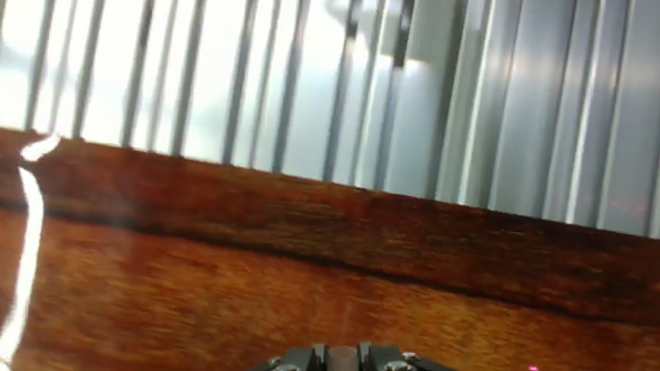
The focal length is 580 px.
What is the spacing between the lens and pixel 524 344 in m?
0.426

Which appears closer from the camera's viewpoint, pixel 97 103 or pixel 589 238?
pixel 589 238

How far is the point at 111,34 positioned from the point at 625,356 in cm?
46.3

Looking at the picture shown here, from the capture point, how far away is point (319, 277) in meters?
0.442

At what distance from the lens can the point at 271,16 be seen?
46.3 centimetres

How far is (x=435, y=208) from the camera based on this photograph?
439 mm

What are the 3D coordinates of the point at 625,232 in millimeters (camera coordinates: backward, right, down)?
(-427, 220, 35)

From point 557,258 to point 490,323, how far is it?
70mm

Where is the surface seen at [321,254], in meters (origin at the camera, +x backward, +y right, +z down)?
(-0.443, -0.006, 0.053)

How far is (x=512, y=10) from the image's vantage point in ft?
1.468

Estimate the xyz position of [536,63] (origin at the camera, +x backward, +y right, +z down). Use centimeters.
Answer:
(-44.3, 15.8, -9.3)

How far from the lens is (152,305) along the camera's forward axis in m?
0.451

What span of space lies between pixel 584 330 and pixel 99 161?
0.390 m

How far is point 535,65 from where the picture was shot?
1.452 ft

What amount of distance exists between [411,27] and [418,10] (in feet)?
0.046

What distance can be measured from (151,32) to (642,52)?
14.96 inches

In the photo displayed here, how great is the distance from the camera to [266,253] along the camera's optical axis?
1.467 feet

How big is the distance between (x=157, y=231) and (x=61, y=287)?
86 mm

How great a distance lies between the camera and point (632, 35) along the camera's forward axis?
0.438 metres

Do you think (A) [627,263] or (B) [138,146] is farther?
(B) [138,146]

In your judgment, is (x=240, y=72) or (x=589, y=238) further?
(x=240, y=72)
